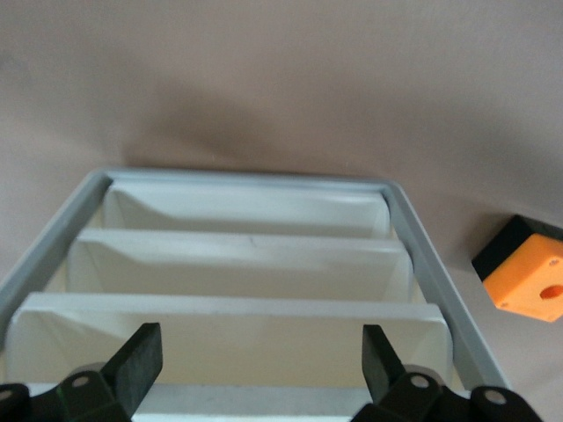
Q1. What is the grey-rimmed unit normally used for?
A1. Storing and sorting small items

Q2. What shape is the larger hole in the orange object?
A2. The larger hole looks oval.

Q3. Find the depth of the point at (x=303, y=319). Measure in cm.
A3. 20.3

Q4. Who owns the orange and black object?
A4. Can't tell from the photo

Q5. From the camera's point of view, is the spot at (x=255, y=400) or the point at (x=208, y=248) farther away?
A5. point at (x=208, y=248)

